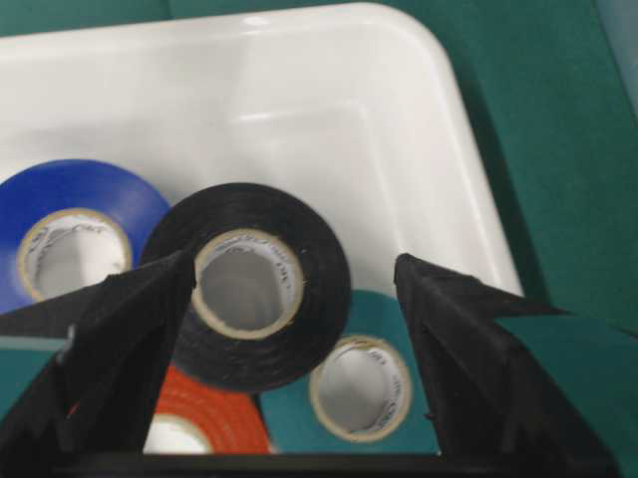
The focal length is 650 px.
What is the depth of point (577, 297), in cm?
28.1
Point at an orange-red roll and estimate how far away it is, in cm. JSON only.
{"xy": [209, 418], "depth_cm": 21.5}
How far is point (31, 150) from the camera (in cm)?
25.0
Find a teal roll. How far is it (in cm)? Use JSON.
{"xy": [365, 384], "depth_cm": 24.5}
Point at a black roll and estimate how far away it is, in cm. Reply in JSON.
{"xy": [250, 290], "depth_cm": 24.9}
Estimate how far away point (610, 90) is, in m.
0.31
